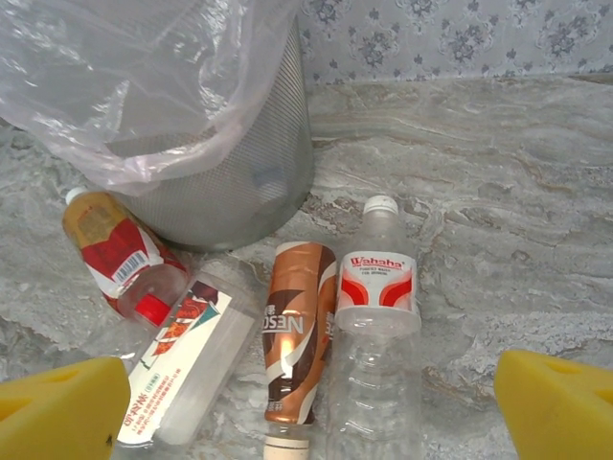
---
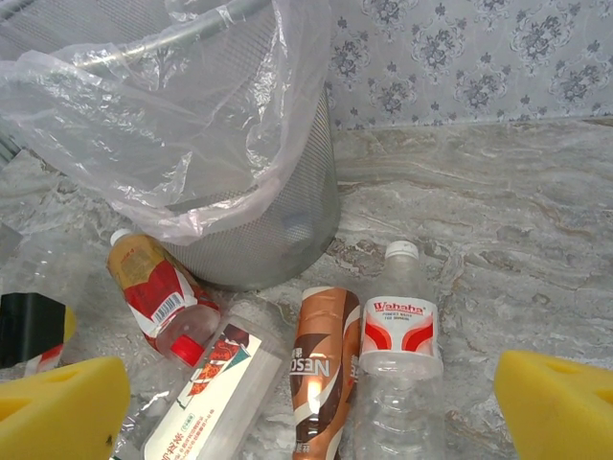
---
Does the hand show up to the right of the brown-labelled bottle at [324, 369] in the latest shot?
No
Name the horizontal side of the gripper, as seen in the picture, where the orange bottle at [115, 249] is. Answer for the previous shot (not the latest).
Left
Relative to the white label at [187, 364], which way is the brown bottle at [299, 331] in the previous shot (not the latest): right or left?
Right
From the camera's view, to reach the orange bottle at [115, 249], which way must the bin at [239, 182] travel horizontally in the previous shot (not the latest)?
Left
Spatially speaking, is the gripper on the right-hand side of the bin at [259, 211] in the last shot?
Yes
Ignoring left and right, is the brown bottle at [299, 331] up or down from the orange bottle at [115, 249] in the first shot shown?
Down
